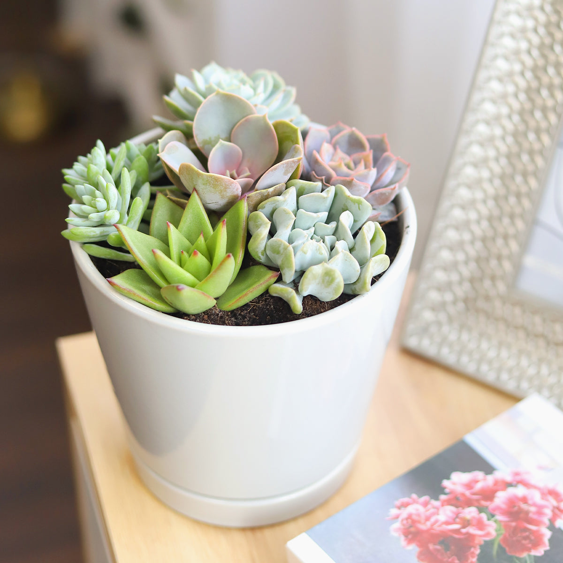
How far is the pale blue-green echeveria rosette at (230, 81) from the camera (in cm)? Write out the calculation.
Edges: (153, 119), (304, 114)
True size ≈ 11.0 cm
Size in pixels = sqrt((304 - 153)^2 + (119 - 114)^2) = 151 px
Focal length ≈ 620 px
Distance = focal length * true size / size in pixels = 620 * 11.0 / 151 = 45.2 cm
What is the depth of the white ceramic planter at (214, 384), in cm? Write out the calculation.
Edges: (70, 246), (414, 244)
True size ≈ 21.9 cm
Size in pixels = sqrt((414 - 70)^2 + (246 - 244)^2) = 344 px
Distance = focal length * true size / size in pixels = 620 * 21.9 / 344 = 39.5 cm
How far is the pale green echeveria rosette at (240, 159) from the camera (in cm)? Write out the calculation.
Edges: (194, 118), (282, 189)
True size ≈ 7.3 cm
Size in pixels = sqrt((282 - 194)^2 + (189 - 118)^2) = 113 px
Distance = focal length * true size / size in pixels = 620 * 7.3 / 113 = 40.1 cm
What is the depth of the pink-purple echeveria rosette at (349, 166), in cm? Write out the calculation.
Edges: (304, 143), (407, 181)
True size ≈ 7.5 cm
Size in pixels = sqrt((407 - 304)^2 + (181 - 143)^2) = 110 px
Distance = focal length * true size / size in pixels = 620 * 7.5 / 110 = 42.3 cm
